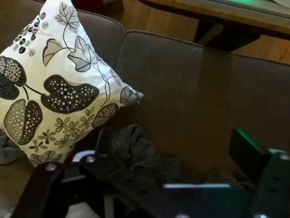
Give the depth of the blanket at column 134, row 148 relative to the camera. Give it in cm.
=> 75.2
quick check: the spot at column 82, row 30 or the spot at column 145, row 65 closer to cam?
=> spot at column 82, row 30
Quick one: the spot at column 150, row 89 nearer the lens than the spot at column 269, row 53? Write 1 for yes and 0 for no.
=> 1
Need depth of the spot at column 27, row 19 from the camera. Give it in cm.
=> 85.7
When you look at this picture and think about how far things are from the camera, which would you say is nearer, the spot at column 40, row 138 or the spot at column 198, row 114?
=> spot at column 40, row 138
